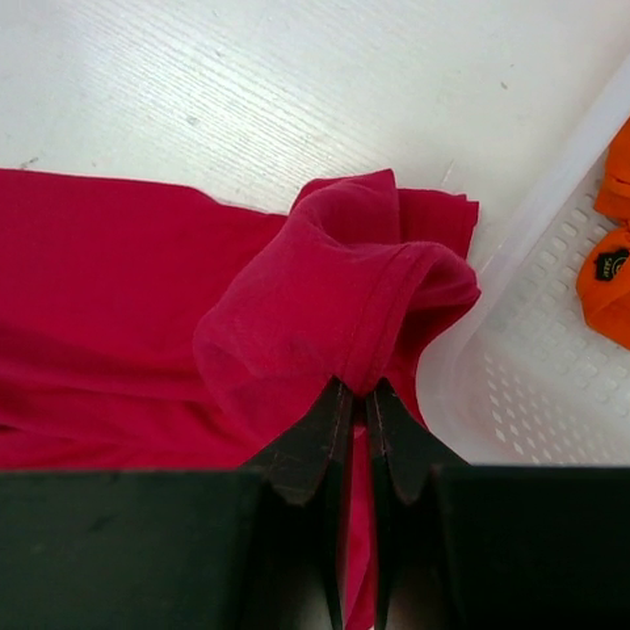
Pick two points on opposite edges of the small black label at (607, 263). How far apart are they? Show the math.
Real size: about 1.9 cm
Opposite edges: (597, 278), (619, 248)
Size in pixels = sqrt((619 - 597)^2 + (278 - 248)^2) = 37 px
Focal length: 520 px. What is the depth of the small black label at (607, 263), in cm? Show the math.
Depth = focal length * real size / size in pixels = 520 * 1.9 / 37 = 26.7 cm
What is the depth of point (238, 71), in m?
0.278
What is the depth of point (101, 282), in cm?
29.4
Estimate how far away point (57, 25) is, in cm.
27.3
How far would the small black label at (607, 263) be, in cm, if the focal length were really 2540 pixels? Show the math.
Depth = focal length * real size / size in pixels = 2540 * 1.9 / 37 = 130.4 cm
